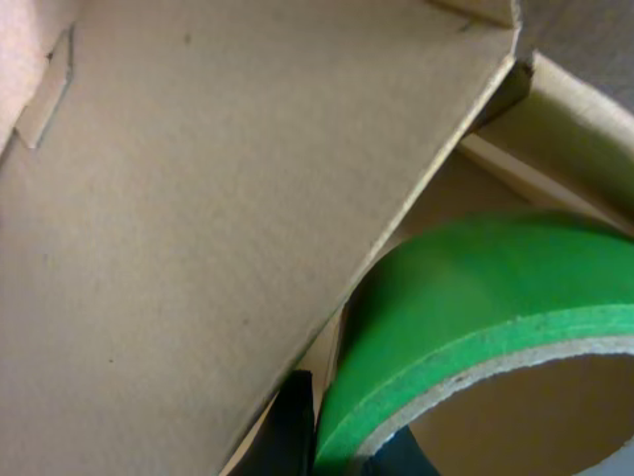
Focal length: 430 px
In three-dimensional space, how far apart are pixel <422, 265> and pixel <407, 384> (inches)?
Approximately 1.2 inches.

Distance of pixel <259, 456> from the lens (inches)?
Approximately 2.4 inches.

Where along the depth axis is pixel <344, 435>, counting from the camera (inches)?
Approximately 2.5 inches.

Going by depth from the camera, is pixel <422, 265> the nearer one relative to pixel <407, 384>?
Nope.

